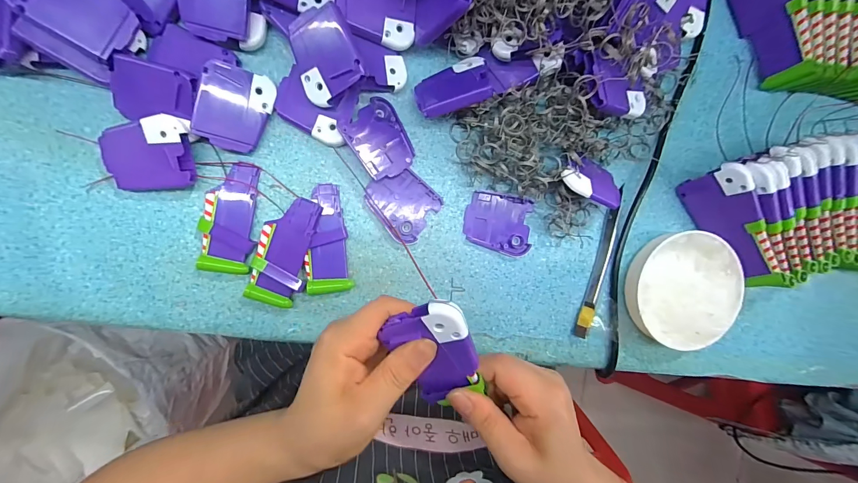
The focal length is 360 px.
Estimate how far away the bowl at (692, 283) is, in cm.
33.6
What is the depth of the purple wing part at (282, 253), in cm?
29.6
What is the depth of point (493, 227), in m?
0.323
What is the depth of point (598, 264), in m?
0.326
